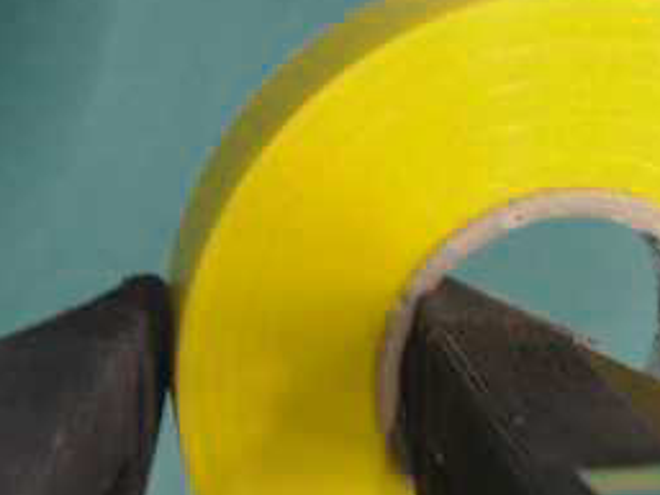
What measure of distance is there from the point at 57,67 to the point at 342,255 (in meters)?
0.125

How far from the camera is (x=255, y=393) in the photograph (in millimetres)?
126

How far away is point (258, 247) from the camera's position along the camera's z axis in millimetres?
123

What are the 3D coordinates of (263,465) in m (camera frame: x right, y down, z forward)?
(-0.005, 0.017, 0.128)

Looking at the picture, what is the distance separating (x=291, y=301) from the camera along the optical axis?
0.124 m

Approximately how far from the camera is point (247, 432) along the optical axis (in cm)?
12.7

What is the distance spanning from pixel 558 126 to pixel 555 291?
154 millimetres

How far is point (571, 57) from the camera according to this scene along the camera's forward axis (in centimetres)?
12.2

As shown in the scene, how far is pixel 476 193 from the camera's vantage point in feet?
0.408

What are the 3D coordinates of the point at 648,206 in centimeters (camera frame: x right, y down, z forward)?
(2.4, -0.3, 12.7)

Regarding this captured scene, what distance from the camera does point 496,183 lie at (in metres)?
0.124

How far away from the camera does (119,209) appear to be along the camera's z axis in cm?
24.7

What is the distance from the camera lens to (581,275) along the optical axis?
0.906 ft

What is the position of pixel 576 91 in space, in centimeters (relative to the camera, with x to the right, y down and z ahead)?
(1.8, -1.2, 12.3)
